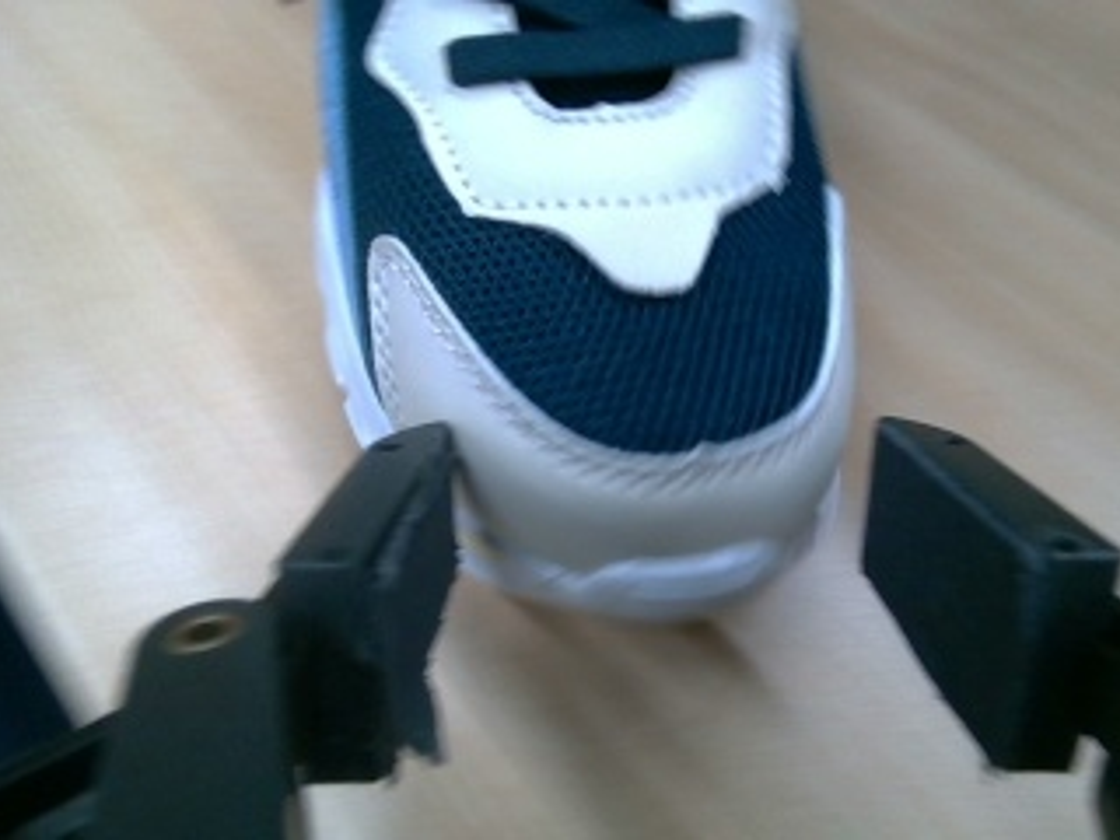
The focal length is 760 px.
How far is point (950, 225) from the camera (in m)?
0.174
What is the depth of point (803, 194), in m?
0.125
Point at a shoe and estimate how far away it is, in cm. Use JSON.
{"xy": [582, 271], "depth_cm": 11.4}
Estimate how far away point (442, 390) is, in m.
0.113
